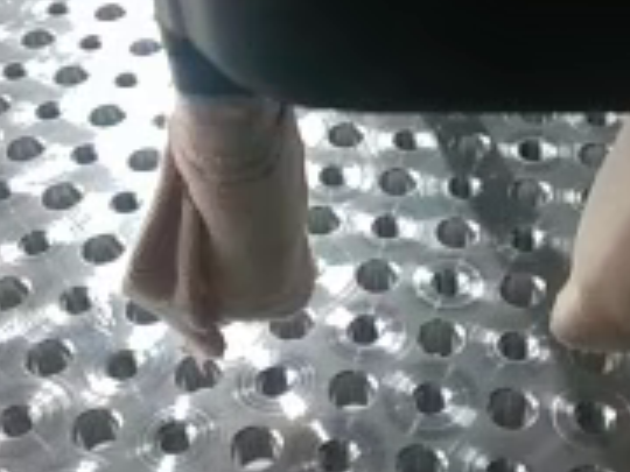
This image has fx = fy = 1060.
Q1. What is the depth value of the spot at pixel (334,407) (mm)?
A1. 188 millimeters

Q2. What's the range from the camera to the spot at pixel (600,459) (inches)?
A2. 6.9 inches

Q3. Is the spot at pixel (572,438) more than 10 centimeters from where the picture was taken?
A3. Yep

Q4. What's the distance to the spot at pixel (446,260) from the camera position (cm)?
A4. 21.1 centimeters

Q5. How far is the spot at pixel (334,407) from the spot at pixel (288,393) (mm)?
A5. 9 millimeters

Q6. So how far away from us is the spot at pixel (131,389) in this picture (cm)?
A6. 19.4 centimeters

